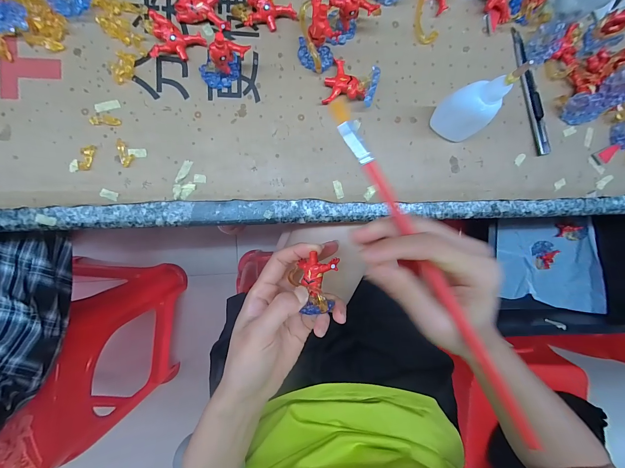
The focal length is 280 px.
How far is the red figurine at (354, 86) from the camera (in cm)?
27.0
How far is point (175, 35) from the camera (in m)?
0.25
